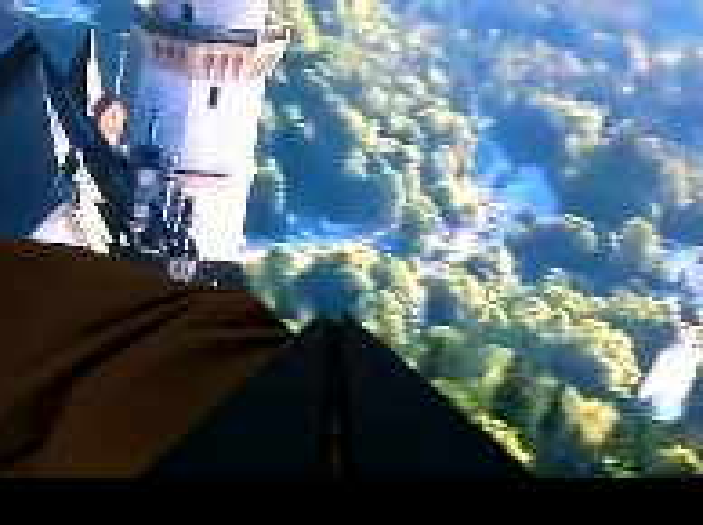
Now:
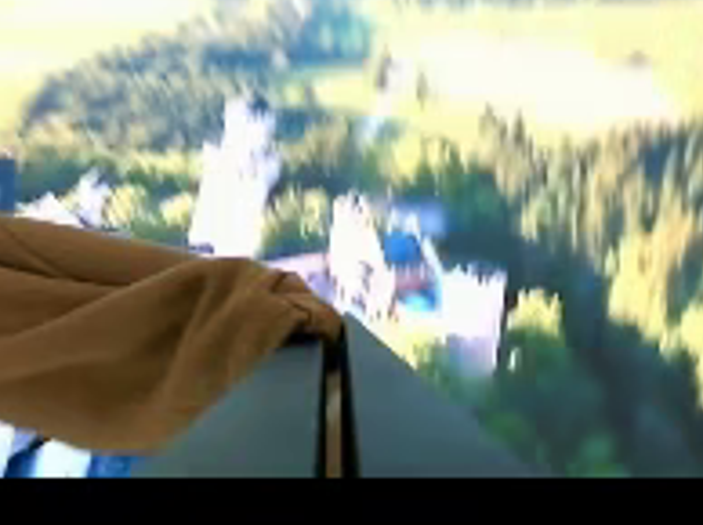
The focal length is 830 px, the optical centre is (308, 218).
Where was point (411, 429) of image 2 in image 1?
on the gripper
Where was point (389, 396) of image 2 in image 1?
on the gripper
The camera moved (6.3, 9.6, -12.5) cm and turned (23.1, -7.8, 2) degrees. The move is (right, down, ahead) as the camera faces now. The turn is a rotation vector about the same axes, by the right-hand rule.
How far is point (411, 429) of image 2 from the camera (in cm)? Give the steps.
Match in image 1: it moves with the camera, so can't triangulate
Estimated depth ≈ 14.1 cm
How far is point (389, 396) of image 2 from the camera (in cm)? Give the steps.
Match in image 1: it moves with the camera, so can't triangulate
Estimated depth ≈ 15.4 cm
